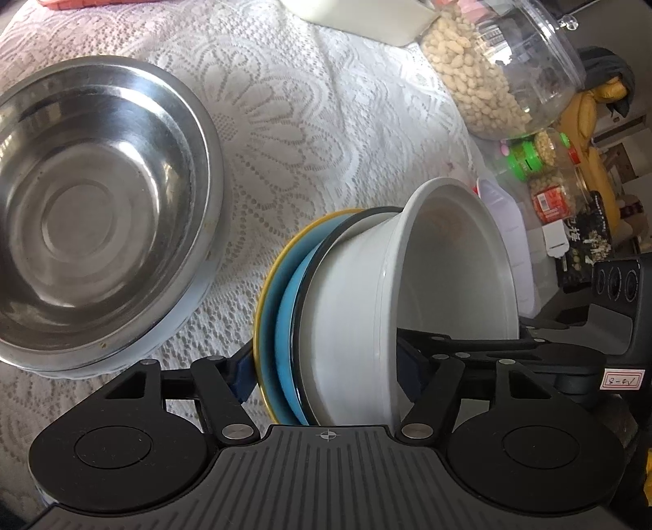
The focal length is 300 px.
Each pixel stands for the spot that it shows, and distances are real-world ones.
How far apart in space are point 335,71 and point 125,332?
0.334 meters

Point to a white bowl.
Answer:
[407,310]

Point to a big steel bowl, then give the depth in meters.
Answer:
(93, 212), 0.145 meters

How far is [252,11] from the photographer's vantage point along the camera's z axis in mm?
259

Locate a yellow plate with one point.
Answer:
[263, 302]

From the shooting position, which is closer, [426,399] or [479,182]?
[426,399]

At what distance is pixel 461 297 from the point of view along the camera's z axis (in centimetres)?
17.9

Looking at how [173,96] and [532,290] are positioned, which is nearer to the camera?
[173,96]

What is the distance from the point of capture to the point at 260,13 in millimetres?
261

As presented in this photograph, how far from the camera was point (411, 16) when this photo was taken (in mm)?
315

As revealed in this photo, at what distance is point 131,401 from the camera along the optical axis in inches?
2.47

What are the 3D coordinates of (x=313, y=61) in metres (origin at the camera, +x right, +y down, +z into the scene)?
(-0.014, -0.228, 0.279)

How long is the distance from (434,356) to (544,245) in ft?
2.056

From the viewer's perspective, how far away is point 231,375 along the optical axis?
97 millimetres

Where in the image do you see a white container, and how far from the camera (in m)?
[367,20], 0.316 m

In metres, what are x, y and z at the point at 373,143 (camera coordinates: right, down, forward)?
(0.048, -0.129, 0.293)

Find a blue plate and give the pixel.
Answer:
(285,325)

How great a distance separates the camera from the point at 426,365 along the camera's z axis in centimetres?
10.1

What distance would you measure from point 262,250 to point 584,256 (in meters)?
0.704

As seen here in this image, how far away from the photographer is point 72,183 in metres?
0.137

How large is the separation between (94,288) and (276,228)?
0.132m
